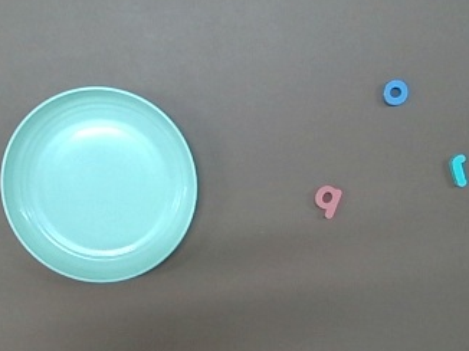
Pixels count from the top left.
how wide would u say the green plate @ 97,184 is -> 199 mm.
